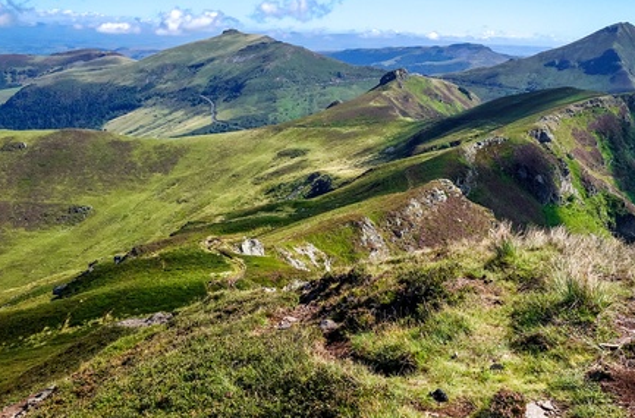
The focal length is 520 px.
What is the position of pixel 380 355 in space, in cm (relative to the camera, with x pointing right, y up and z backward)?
(209, -485, -1676)

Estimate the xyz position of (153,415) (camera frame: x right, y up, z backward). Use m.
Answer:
(-5.13, -6.60, -16.89)

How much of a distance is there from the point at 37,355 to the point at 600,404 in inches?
2158

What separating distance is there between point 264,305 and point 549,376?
16568mm

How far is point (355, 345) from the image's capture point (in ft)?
60.1

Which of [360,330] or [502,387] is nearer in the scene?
[502,387]

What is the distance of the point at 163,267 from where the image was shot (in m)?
76.0

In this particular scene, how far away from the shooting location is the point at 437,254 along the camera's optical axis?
26114mm

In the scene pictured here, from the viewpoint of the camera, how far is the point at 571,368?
14033mm

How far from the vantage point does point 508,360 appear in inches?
600

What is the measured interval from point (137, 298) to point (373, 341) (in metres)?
52.0

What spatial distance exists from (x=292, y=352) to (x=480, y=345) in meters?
6.26

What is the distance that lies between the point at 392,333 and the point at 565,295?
621 cm

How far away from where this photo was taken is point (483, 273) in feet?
69.7

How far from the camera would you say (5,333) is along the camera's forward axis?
6775 cm

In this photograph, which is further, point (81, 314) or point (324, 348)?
point (81, 314)

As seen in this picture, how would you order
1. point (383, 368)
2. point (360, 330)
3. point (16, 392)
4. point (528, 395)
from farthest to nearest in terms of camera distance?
point (16, 392)
point (360, 330)
point (383, 368)
point (528, 395)

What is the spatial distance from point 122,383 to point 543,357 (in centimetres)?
1614

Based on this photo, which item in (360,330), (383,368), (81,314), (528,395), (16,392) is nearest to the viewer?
(528,395)

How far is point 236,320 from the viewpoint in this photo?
1011 inches

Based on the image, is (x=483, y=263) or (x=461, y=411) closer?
(x=461, y=411)

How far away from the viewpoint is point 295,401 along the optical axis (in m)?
14.5

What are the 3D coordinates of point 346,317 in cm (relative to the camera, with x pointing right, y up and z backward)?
(125, -452, -2124)
